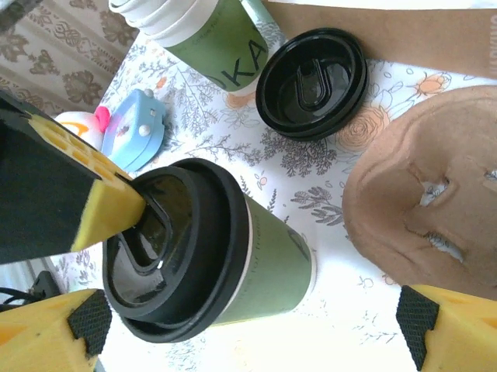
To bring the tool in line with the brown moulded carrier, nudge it right.
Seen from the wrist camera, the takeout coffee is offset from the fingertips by 0.008 m left.
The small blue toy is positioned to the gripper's left.
